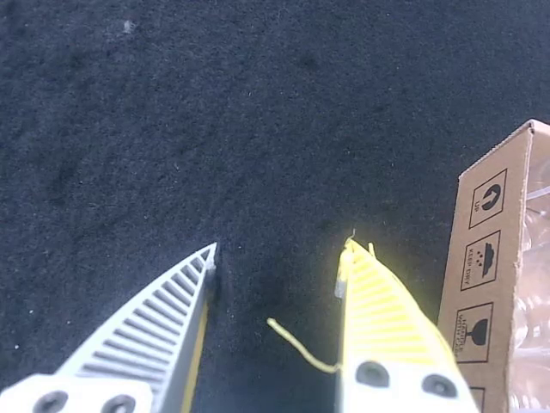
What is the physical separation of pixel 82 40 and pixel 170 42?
47 mm

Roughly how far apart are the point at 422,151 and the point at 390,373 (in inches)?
6.86

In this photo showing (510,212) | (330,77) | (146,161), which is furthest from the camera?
(330,77)

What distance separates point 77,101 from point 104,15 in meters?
0.062

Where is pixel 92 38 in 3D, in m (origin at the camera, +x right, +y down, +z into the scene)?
(-0.096, -0.091, 0.219)

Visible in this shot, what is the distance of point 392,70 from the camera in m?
0.248

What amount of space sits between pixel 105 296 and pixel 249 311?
0.062 m

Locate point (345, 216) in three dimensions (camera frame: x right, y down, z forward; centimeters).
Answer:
(4.1, 0.8, 20.0)

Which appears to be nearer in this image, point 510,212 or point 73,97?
point 510,212

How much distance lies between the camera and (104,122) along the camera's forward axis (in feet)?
0.652

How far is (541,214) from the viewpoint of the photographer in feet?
0.656

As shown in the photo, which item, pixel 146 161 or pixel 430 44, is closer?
pixel 146 161

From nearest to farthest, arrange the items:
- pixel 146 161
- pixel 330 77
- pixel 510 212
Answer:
pixel 510 212
pixel 146 161
pixel 330 77

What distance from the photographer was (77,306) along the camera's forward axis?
0.163m

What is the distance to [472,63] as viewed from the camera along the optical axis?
266 millimetres

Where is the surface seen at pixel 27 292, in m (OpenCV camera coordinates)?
(-0.098, 0.038, 0.162)

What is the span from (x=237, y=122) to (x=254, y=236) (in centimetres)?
6.5

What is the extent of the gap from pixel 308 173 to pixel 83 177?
0.111m

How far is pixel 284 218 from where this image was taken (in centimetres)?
19.4

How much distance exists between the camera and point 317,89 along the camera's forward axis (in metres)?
0.231

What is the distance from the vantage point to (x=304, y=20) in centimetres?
25.3

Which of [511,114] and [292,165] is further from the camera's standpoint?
[511,114]

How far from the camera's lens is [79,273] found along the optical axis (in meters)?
0.168
